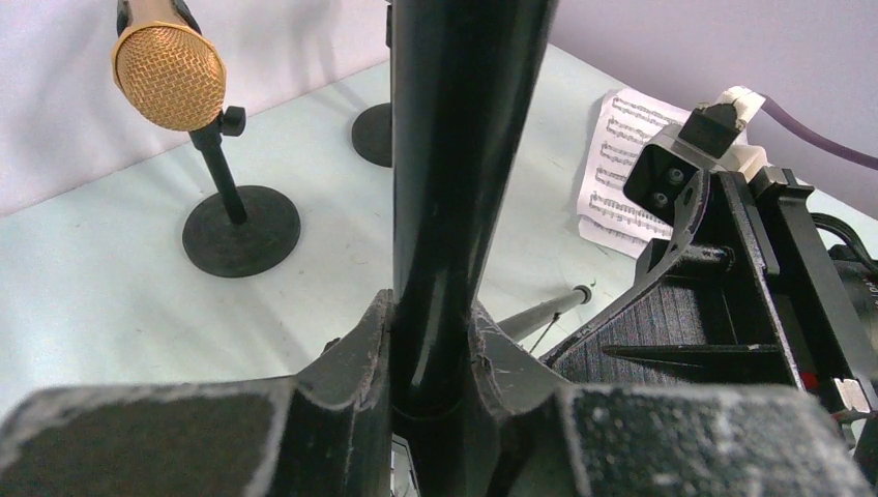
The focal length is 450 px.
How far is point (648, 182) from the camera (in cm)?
23.7
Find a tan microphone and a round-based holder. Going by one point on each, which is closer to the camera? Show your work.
Tan microphone: pixel (169, 67), depth ~ 20.0 cm
Round-based holder: pixel (233, 251), depth ~ 42.7 cm
Comparison: 20.0 < 42.7
Answer: tan microphone
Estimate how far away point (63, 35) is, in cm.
39.6
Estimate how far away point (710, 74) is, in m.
0.65
